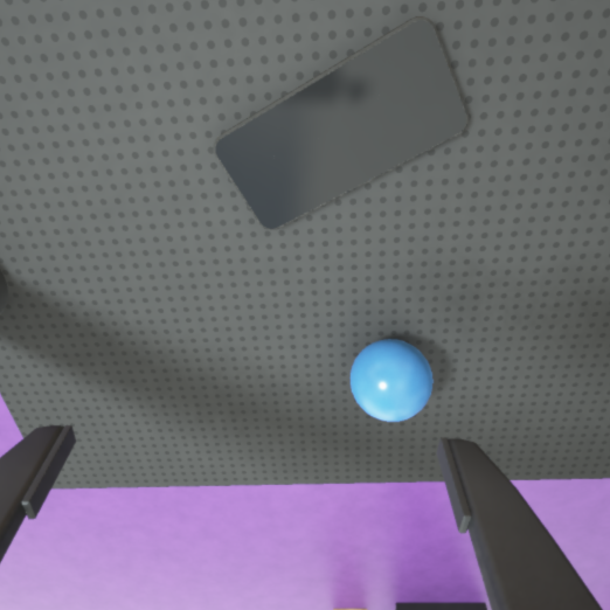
- Tell me the distance from the camera to the ball @ <392, 380>. I need it in mm.
- 377 millimeters
- What's the as-the-crow-flies distance from the ball @ <392, 380> to point <99, 16>? I need it in mm.
- 313 millimeters
- Find which of point <468, 281> and point <62, 119> lies farther from the camera.
- point <468, 281>
- Report the depth value at point <473, 22>. I need it in mm.
- 299 millimeters
- how far away is point <572, 134> from the camera in this shot
I need it in mm.
- 333 millimeters
- In this picture, how far from the camera is point <23, 95>? I need it in mm.
- 328 millimeters
- Please report the distance between the lens and point <489, 120>. I need it in mm.
- 330 millimeters
- dist point <473, 22> to point <572, 134>? I need it in mm.
- 102 millimeters
